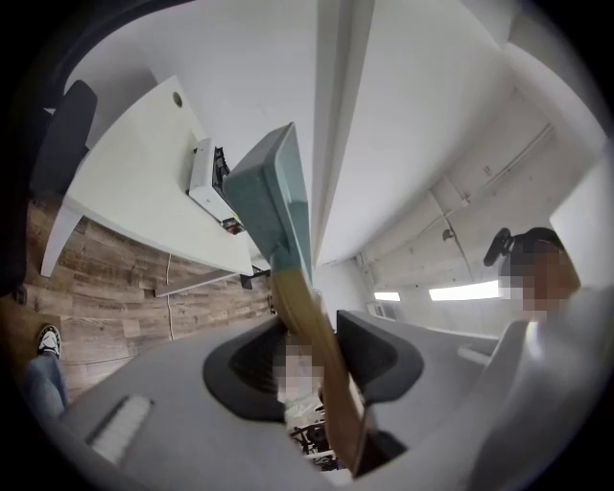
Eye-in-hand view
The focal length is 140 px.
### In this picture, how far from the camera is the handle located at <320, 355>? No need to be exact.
8 centimeters

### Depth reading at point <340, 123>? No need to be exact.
74 centimeters

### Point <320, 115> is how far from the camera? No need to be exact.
69 centimeters

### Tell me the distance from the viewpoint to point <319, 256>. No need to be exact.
339 centimeters

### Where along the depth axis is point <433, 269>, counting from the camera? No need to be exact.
236 centimeters

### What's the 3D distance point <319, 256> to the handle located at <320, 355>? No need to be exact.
333 centimeters

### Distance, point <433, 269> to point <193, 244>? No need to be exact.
351 centimeters

